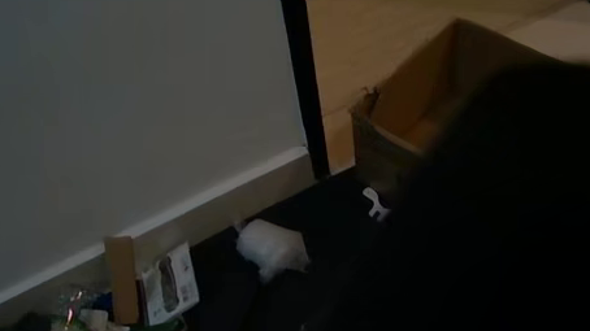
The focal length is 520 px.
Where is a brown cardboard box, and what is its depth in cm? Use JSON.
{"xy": [400, 118], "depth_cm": 92.5}
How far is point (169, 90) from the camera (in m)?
0.640
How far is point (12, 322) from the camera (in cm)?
74.3
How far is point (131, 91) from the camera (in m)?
0.611
